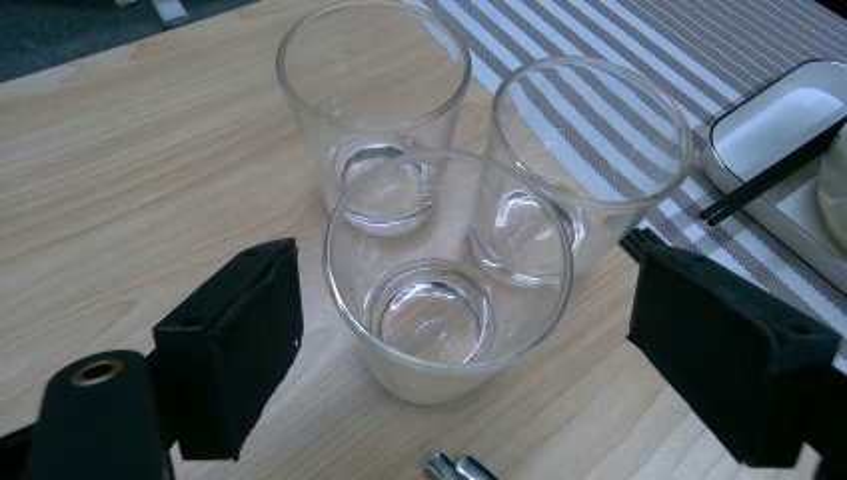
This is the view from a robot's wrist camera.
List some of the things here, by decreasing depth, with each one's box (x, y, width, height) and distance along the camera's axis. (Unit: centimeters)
striped placemat: [406, 0, 441, 336], 31.2 cm
white rectangular tray: [703, 60, 144, 232], 28.4 cm
black chopstick: [699, 116, 148, 110], 24.1 cm
clear drinking glass: [276, 2, 193, 210], 21.5 cm
clear drinking glass: [485, 58, 208, 218], 17.5 cm

